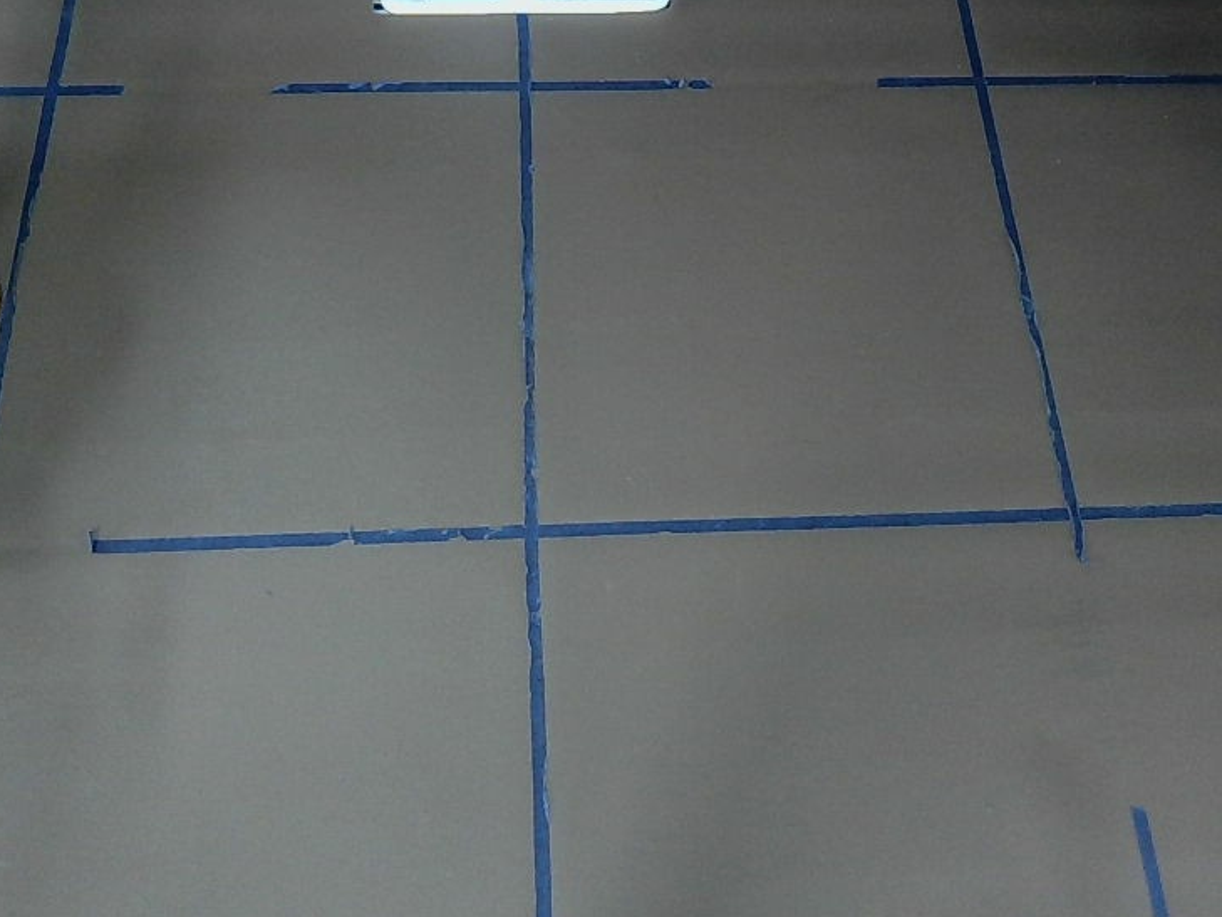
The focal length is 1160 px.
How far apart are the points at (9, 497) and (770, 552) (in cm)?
54.6
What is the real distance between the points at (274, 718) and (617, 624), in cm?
24.0
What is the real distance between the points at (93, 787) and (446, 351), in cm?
38.2
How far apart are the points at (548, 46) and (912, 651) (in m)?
0.587
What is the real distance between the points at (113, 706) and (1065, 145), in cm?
86.9
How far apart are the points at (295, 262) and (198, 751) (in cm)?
37.4
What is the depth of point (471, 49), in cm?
101.1
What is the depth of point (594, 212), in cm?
94.7
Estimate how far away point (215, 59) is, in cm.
99.3
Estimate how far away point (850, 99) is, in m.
1.006
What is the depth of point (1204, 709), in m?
0.805
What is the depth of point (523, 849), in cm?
74.8
